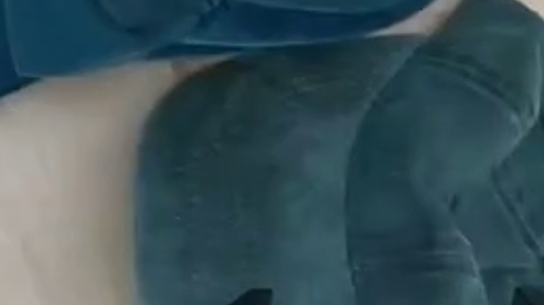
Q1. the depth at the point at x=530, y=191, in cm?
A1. 28.9 cm

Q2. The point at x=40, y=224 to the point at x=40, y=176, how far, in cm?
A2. 1.8 cm

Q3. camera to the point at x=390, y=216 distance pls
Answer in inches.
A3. 8.5 in

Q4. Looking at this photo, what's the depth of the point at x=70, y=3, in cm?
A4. 20.0 cm

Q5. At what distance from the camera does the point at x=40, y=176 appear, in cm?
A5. 25.5 cm

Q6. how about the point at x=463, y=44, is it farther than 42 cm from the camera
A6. No

